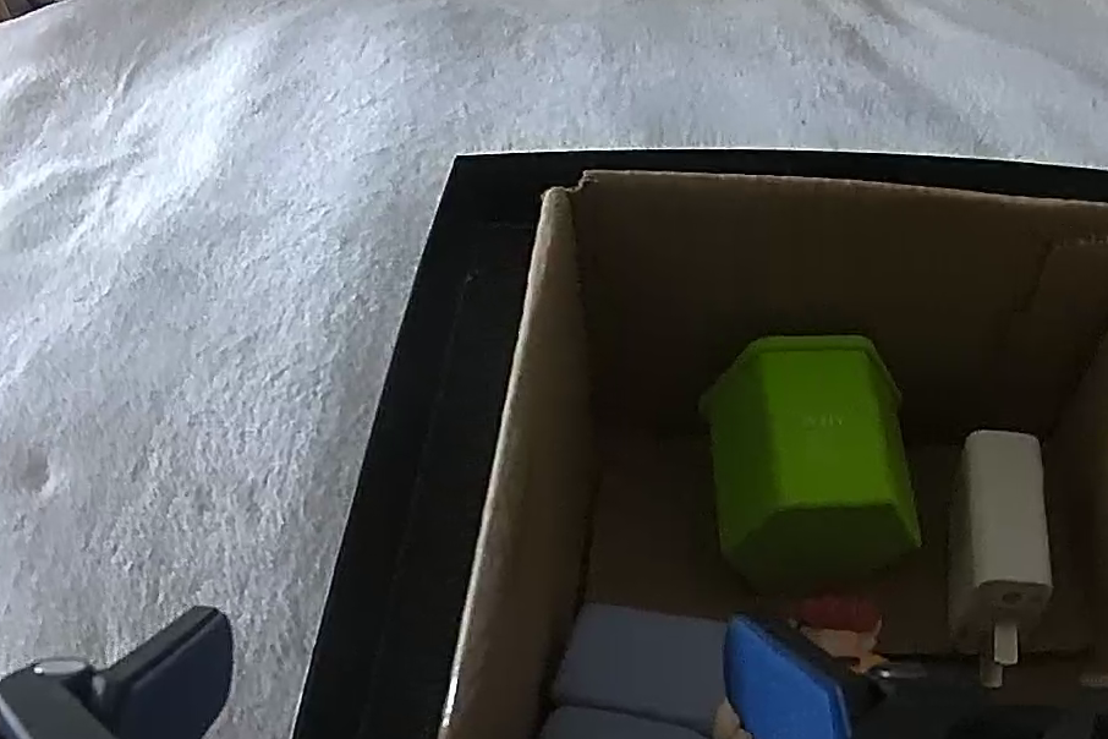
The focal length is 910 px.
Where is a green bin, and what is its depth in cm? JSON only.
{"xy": [808, 456], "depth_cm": 19.2}
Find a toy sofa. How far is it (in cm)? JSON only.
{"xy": [637, 738], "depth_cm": 16.3}
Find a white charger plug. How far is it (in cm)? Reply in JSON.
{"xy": [998, 542], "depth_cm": 18.0}
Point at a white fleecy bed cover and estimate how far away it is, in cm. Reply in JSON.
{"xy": [62, 273], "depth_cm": 38.1}
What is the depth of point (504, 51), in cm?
45.4
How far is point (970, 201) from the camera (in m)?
0.178
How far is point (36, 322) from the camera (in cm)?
35.9
